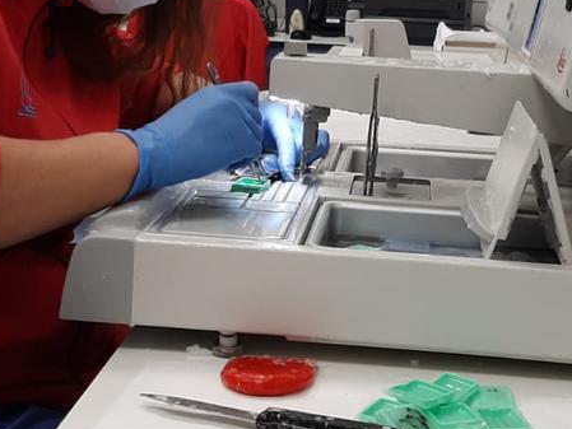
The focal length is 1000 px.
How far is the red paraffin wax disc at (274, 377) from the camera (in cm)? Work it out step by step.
Endpoints: (219, 374), (317, 374)
Physical span ≈ 8.6 cm
Apparent span = 317 - 219 = 98 px
Depth = focal length * physical span / apparent span = 1000 * 8.6 / 98 = 87.8 cm
